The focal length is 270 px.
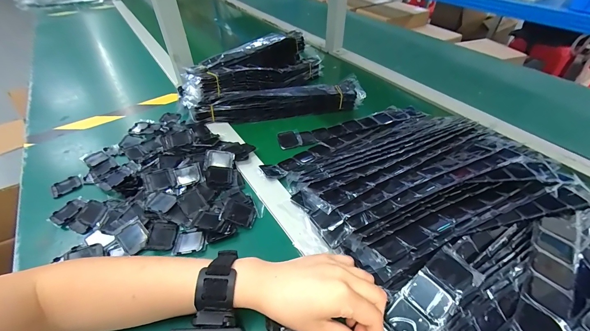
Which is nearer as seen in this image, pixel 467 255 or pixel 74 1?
pixel 467 255

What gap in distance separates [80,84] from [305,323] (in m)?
2.63

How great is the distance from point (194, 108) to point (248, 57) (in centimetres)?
16.9

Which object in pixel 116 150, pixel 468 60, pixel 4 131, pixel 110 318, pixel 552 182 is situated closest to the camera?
pixel 110 318

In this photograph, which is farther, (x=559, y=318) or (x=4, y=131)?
(x=4, y=131)

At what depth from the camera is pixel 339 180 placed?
0.36 meters

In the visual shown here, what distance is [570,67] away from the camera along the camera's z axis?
1.49 meters

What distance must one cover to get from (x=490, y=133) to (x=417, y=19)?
4.883 feet

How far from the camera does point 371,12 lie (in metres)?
1.77

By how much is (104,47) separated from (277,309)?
208.7cm

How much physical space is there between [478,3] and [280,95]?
123.1cm

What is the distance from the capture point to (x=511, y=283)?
0.921 feet

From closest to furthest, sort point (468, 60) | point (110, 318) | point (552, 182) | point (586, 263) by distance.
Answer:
point (110, 318) → point (586, 263) → point (552, 182) → point (468, 60)

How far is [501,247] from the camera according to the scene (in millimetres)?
312

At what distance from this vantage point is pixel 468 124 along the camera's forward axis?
46.7 cm

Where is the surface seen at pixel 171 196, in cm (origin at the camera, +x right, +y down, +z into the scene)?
(-17.5, 4.3, 38.2)

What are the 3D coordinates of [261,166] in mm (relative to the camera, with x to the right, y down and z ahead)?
(-54, 2, 438)

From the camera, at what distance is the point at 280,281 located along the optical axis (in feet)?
0.83

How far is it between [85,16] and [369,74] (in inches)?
64.63

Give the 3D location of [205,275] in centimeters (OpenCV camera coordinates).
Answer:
(-8.3, 10.3, 25.2)

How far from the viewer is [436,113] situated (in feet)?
1.89

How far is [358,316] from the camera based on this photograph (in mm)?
235
